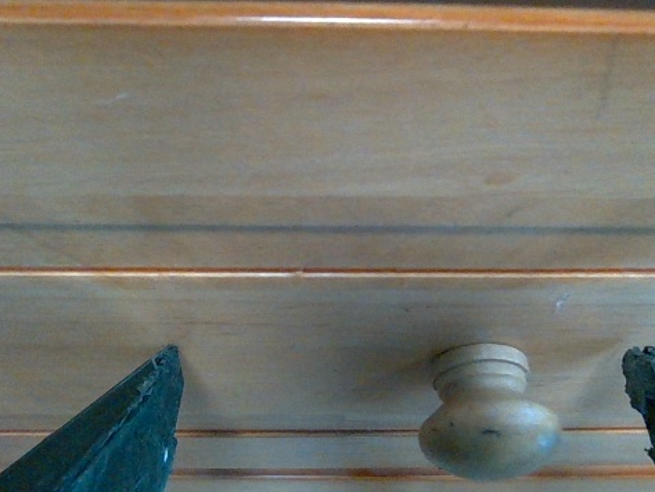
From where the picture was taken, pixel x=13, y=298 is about 0.091 metres away.
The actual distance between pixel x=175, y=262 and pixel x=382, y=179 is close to 0.035 metres.
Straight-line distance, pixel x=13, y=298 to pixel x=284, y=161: 0.056 metres.
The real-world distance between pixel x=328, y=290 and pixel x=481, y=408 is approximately 0.033 metres.
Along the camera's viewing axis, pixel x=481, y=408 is 0.091 metres out.
